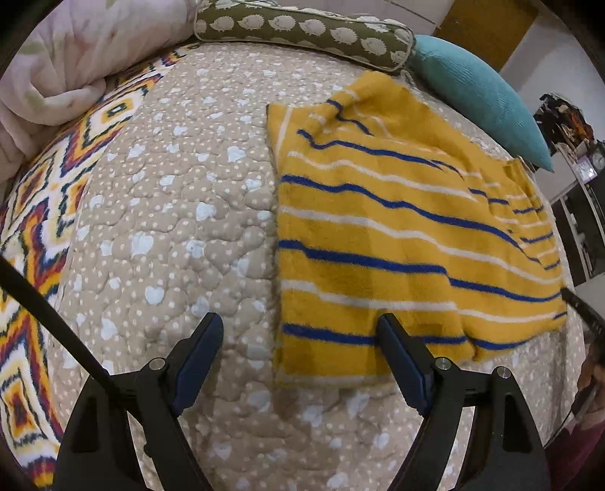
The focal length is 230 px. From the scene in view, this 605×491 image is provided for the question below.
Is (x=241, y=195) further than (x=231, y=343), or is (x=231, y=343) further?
(x=241, y=195)

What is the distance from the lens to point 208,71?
0.224 metres

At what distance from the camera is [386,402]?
116 mm

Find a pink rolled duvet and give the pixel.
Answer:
[56,68]

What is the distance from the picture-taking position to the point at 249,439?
0.094 m

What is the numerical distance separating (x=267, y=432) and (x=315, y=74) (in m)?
0.390

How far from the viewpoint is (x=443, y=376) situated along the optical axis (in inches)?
2.41

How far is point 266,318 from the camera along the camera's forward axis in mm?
125

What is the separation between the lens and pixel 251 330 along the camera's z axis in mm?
121

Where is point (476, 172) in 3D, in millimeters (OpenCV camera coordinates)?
(182, -83, 179)

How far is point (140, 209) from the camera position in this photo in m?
0.131

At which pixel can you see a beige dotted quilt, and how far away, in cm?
(170, 211), 13.7 cm

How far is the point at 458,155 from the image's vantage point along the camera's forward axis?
184mm

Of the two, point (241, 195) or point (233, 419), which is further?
point (241, 195)

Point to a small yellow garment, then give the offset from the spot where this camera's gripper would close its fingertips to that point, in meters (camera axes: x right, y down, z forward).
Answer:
(397, 241), offset (0.054, -0.041, -0.008)

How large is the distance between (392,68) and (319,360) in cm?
46.0

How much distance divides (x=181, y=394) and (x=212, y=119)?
21.7 cm

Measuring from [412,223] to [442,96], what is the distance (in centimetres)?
41.8

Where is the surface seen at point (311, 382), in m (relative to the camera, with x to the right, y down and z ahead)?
(0.005, 0.059, 0.095)

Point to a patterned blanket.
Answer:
(34, 241)

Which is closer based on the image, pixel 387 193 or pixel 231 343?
pixel 231 343
